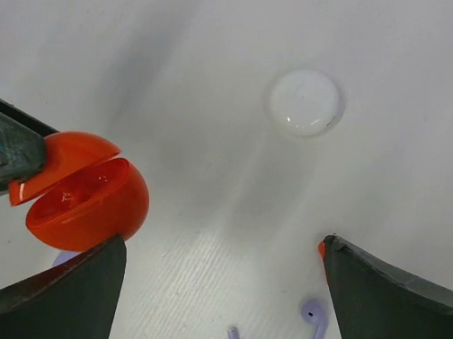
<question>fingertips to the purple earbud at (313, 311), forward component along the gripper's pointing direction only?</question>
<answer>~10 mm.</answer>
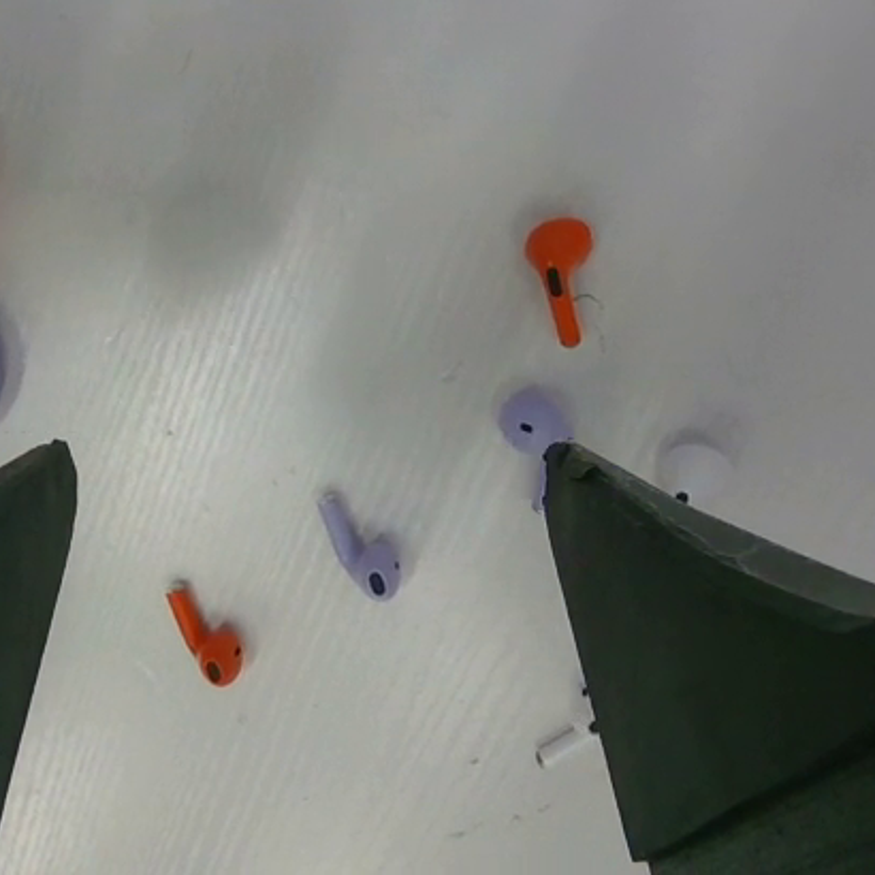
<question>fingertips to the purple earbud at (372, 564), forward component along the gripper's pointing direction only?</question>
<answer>~19 mm.</answer>
